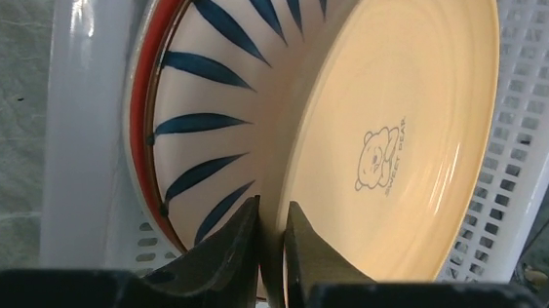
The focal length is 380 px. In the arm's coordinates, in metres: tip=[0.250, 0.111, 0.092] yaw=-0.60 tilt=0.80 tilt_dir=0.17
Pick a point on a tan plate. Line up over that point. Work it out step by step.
Tan plate: pixel (383, 131)
Going straight down, the gripper lands at: (223, 174)
Error right in the image ≈ 0.077 m
Error up in the image ≈ 0.016 m
Image right, in the arm's axes = (cos(yaw), sin(yaw)) = (cos(-0.60), sin(-0.60)) = (0.825, -0.565)
Image up, in the arm's axes = (-sin(yaw), cos(yaw)) = (0.565, 0.825)
Move = error right × image right + error up × image up = 0.077 × (0.825, -0.565) + 0.016 × (0.565, 0.825) = (0.073, -0.030) m
Target = tip + move = (0.250, 0.111) + (0.073, -0.030) = (0.323, 0.081) m
Length of the move = √(0.073² + (-0.030)²) = 0.079 m
Lined up already (within 0.02 m)? 0.079 ≥ 0.02, so no
